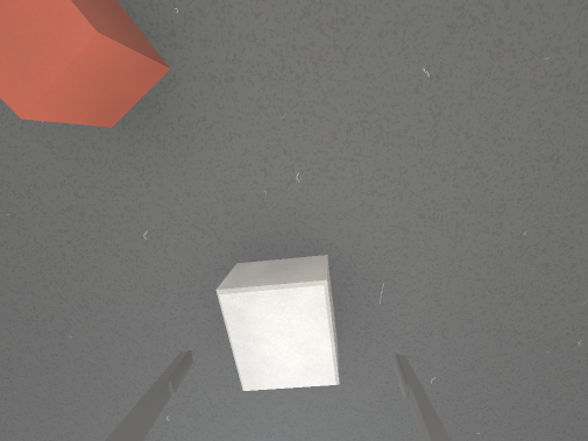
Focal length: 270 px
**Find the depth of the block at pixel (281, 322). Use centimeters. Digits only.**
11.2

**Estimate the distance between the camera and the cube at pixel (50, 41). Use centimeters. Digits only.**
8.9

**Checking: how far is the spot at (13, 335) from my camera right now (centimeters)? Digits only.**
17.0

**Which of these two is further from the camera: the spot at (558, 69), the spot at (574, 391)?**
spot at (574, 391)

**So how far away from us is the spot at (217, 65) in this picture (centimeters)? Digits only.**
12.0

